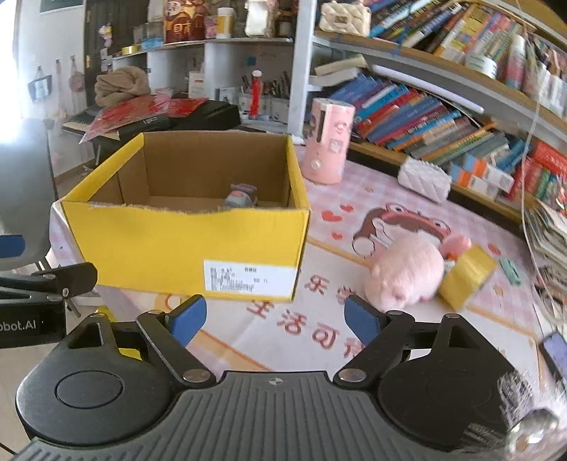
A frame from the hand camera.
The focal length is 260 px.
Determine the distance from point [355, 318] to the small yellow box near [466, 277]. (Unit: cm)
21.8 cm.
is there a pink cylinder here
Yes.
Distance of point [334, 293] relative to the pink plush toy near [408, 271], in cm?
8.9 cm.
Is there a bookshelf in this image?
Yes.
